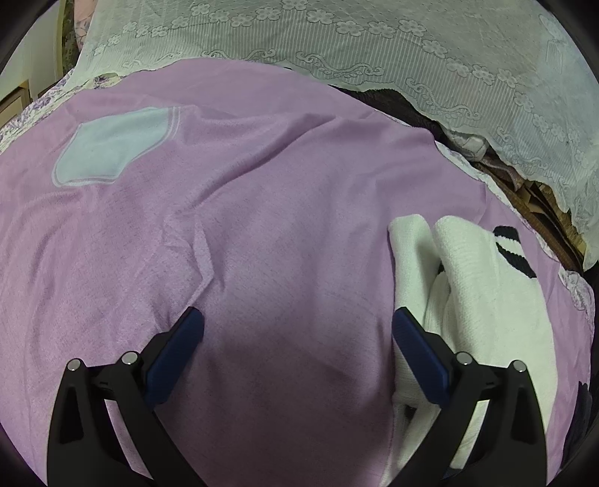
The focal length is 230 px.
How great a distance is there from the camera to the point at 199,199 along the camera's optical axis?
136 mm

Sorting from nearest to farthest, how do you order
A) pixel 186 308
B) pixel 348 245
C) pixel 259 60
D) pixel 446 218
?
pixel 186 308 < pixel 446 218 < pixel 348 245 < pixel 259 60

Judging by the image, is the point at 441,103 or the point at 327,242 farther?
the point at 441,103

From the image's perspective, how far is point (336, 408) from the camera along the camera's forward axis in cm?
10.3

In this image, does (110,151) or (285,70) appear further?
(285,70)

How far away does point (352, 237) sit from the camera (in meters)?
0.173

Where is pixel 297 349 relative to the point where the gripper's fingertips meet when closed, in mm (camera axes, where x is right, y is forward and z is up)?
(0, -13, -22)

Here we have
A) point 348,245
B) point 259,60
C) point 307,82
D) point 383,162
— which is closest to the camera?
point 348,245

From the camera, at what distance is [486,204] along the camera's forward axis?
9.84 inches

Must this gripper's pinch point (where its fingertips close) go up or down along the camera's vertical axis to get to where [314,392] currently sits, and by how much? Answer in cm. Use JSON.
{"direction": "down", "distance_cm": 4.5}

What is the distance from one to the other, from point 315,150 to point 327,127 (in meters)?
0.045

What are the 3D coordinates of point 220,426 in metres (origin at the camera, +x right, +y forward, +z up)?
(-0.038, 0.082, -0.089)

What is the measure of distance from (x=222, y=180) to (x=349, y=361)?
144 millimetres

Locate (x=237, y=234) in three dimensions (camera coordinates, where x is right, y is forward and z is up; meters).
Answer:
(-0.037, 0.136, 0.006)

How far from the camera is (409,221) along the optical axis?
0.177 metres

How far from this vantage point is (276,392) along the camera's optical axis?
101 millimetres

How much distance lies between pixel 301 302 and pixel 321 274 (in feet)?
0.083

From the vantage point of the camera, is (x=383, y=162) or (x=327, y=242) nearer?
(x=327, y=242)

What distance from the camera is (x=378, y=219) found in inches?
7.53

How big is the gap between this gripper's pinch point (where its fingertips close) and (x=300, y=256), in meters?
0.033

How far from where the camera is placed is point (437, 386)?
0.060 metres

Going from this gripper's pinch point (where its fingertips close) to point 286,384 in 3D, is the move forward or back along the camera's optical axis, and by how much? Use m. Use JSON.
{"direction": "back", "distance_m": 0.025}

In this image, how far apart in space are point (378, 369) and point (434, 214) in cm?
18.1

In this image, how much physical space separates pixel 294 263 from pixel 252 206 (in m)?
0.048

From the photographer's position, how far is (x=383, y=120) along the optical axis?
29.0 cm

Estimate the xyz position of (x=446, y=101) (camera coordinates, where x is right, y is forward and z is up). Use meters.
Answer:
(0.306, 0.331, 0.296)

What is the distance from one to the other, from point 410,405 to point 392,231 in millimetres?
137
